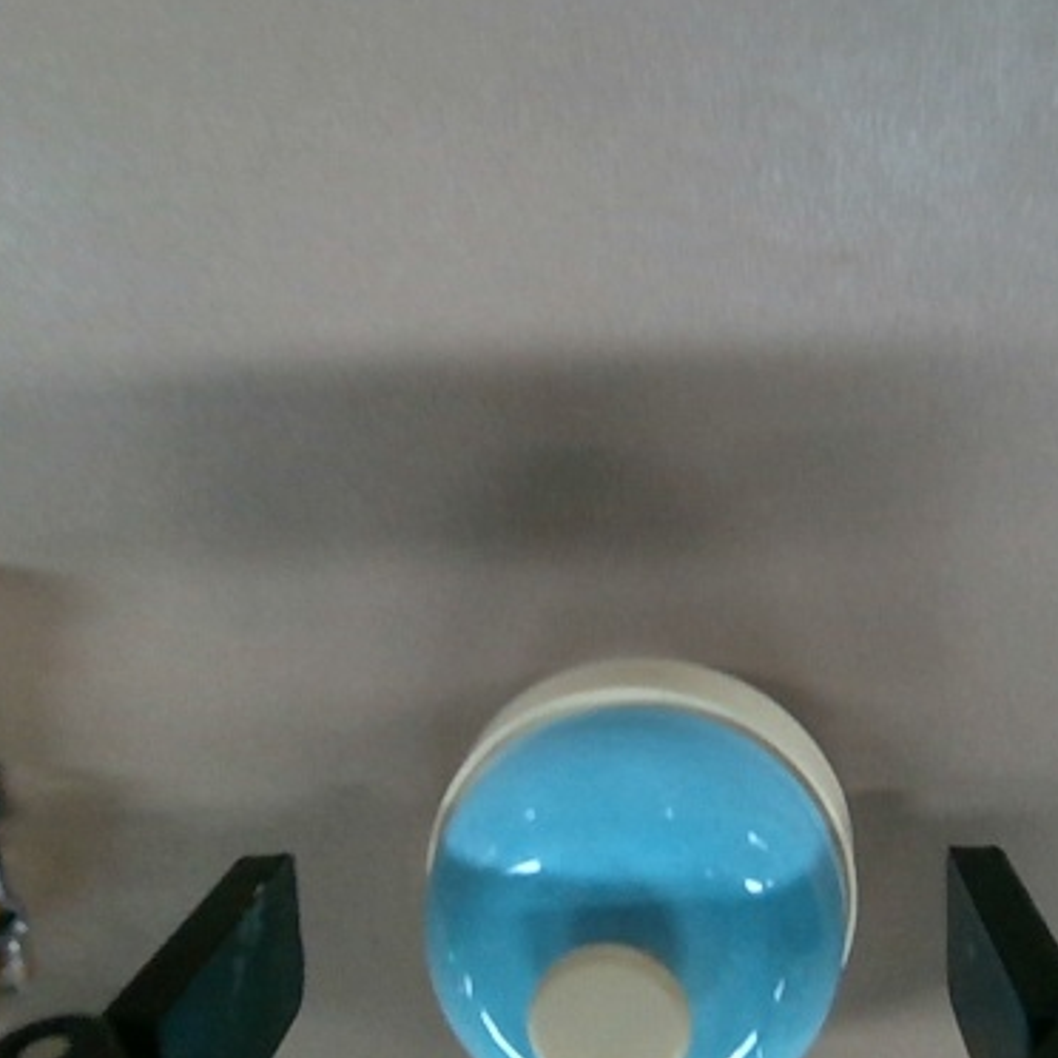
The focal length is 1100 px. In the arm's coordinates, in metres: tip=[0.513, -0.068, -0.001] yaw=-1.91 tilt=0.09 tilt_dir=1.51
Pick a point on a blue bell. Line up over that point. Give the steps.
Blue bell: at (641, 894)
Spot straight below the gripper: (621, 871)
Error right in the picture ≈ 0.007 m
Error up in the picture ≈ 0.011 m (measured in the arm's xy plane; from this camera angle, the point appears below the landing spot)
Picture right, in the arm's axes = (cos(yaw), sin(yaw)) = (cos(-1.91), sin(-1.91)) = (-0.333, -0.943)
Picture up, in the arm's axes = (-sin(yaw), cos(yaw)) = (0.943, -0.333)
Move = error right × picture right + error up × picture up = 0.007 × (-0.333, -0.943) + 0.011 × (0.943, -0.333) = (0.008, -0.010) m
Target = tip + move = (0.513, -0.068) + (0.008, -0.010) = (0.521, -0.078) m
Distance to move = √(0.008² + (-0.010)²) = 0.013 m
Already lined up (within 0.02 m)? 0.013 < 0.02, so yes
